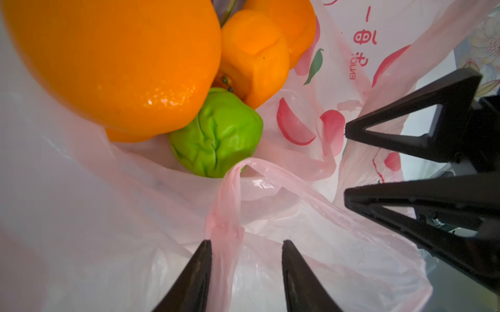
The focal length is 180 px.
Say how the jaws should travel, in their own frame, to arrive at the green fruit seen at <216, 131>. Measure in inches.
Should be 0.7 inches to the left, 1.9 inches up and 1.8 inches forward.
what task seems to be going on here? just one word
bagging
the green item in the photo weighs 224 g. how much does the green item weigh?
the green item weighs 224 g.
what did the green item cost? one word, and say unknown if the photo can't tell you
unknown
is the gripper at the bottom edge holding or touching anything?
its fingers are open around a fold of the thin pinkish material, but i can't tell if they're touching it.
